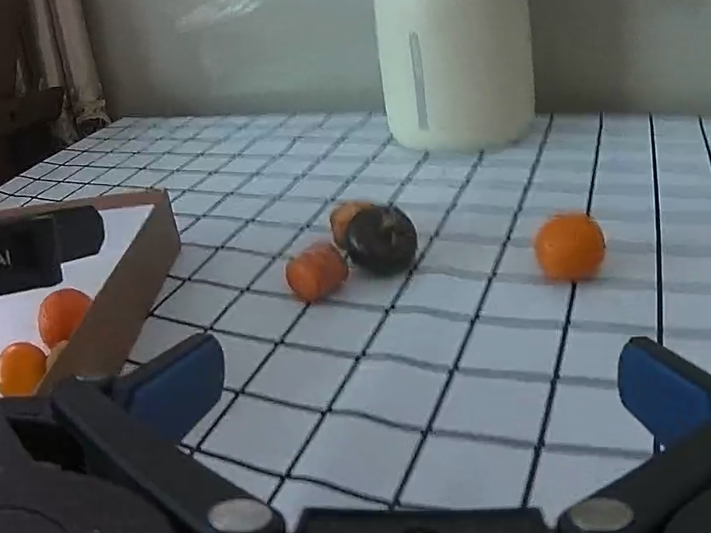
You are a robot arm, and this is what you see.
For the lone orange at <568, 245>, the stationary target, which direction must the dark fruit at <384, 240> be moved horizontally in the image?
Answer:
right
I need to know whether the lone orange at <568, 245> is too wide for fingers that open to 0.06 m. Is it?
Answer:
no
